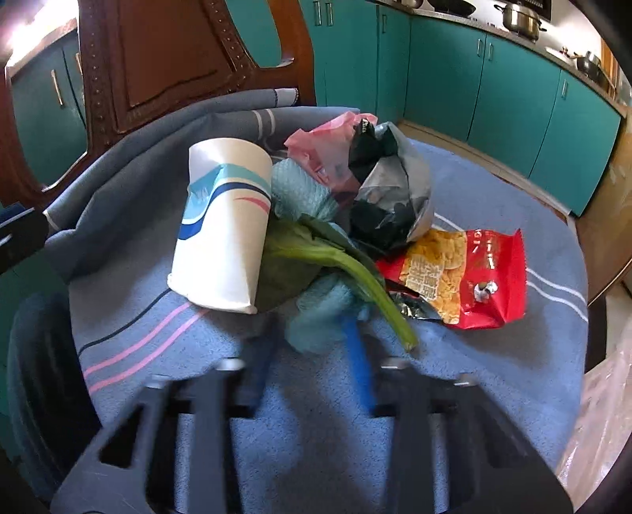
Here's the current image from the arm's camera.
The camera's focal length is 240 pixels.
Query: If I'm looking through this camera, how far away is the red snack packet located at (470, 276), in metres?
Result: About 0.101 m
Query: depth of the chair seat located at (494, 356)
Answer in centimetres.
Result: About 9.8 cm
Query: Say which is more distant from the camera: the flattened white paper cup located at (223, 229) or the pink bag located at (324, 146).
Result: The pink bag
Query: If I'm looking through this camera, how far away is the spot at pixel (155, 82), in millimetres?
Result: About 149 mm
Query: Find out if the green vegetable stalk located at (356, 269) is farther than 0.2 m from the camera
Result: Nope
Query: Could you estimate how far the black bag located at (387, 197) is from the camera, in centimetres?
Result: About 11.8 cm
